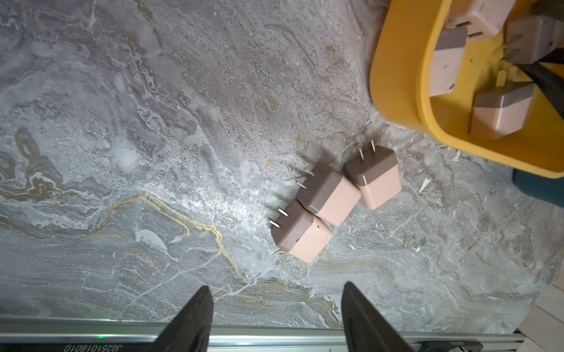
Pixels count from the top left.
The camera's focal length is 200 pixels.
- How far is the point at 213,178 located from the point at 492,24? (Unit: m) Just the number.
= 0.248
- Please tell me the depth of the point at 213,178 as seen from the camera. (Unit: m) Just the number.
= 0.167
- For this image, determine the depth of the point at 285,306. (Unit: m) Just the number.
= 0.238
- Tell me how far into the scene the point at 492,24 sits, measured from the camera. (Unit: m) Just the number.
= 0.153
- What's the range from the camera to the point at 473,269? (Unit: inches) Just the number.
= 12.9
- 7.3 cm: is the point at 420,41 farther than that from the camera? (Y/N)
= Y.
